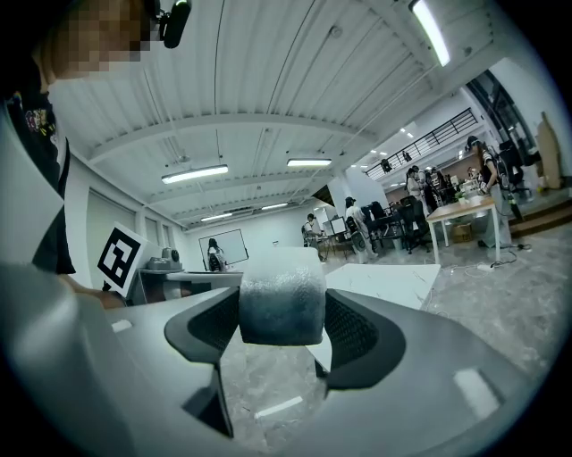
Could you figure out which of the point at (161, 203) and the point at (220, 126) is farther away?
The point at (161, 203)
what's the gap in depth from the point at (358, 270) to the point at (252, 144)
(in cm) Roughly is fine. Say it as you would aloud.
One hundred thirty-eight centimetres
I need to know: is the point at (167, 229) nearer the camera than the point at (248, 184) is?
No
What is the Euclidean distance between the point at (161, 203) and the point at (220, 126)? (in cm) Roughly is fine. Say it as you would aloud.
Three hundred two centimetres
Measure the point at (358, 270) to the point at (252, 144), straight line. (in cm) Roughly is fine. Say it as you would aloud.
Two hundred forty-eight centimetres
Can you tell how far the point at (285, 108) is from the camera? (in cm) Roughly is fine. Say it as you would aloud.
One hundred sixty-one centimetres
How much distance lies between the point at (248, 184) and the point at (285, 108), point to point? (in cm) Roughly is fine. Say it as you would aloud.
Two hundred seven centimetres
